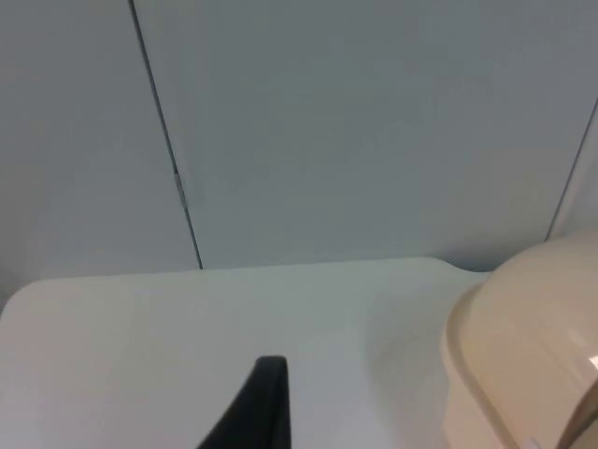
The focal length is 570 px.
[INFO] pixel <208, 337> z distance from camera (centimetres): 59.8
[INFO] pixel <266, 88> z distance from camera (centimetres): 48.3
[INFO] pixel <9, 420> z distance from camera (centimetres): 53.5
